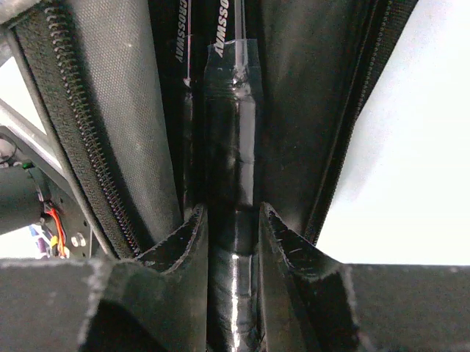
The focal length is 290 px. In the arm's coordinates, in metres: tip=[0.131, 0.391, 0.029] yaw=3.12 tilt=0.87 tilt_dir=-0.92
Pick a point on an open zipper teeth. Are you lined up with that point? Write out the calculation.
Open zipper teeth: at (90, 138)
Where the gripper would land, going straight down: (236, 210)
Error right in the picture ~ -0.015 m
Error up in the picture ~ 0.043 m
Picture right, in the arm's axes = (cos(yaw), sin(yaw)) = (cos(3.12), sin(3.12)) = (-1.000, 0.022)
Picture up, in the arm's axes = (-sin(yaw), cos(yaw)) = (-0.022, -1.000)
Move = error right * picture right + error up * picture up = -0.015 * (-1.000, 0.022) + 0.043 * (-0.022, -1.000) = (0.014, -0.043) m
Goal = tip + move = (0.131, 0.391) + (0.014, -0.043) = (0.145, 0.348) m
Length of the move = sqrt(0.014**2 + (-0.043)**2) = 0.045 m
Lined up (within 0.02 m)? 0.045 >= 0.02, so no
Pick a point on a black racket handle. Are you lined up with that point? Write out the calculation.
Black racket handle: at (231, 138)
Where the gripper would land, going straight down: (236, 210)
Error right in the picture ~ 0.003 m
Error up in the picture ~ 0.038 m
Picture right, in the arm's axes = (cos(yaw), sin(yaw)) = (cos(3.12), sin(3.12)) = (-1.000, 0.022)
Picture up, in the arm's axes = (-sin(yaw), cos(yaw)) = (-0.022, -1.000)
Move = error right * picture right + error up * picture up = 0.003 * (-1.000, 0.022) + 0.038 * (-0.022, -1.000) = (-0.004, -0.038) m
Goal = tip + move = (0.131, 0.391) + (-0.004, -0.038) = (0.127, 0.353) m
Length of the move = sqrt((-0.004)**2 + (-0.038)**2) = 0.038 m
Lined up (within 0.02 m)? 0.038 >= 0.02, so no
